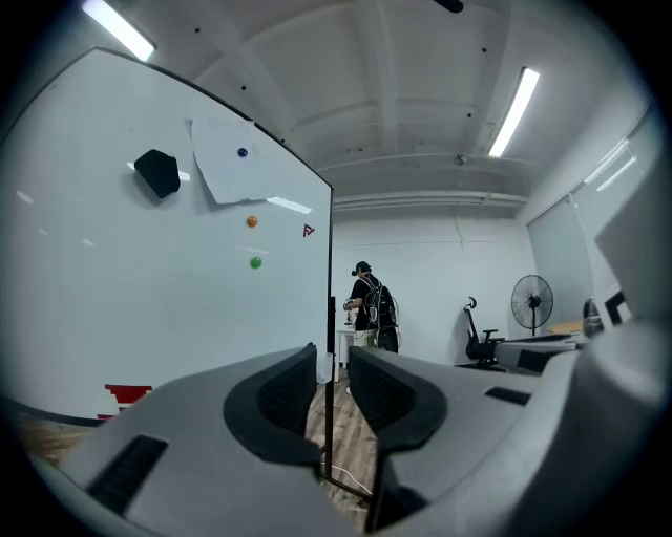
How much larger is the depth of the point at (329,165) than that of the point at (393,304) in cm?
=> Around 129 cm deeper.
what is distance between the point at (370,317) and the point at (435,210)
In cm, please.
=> Approximately 263 cm.
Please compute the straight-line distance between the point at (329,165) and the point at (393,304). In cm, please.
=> Around 302 cm.
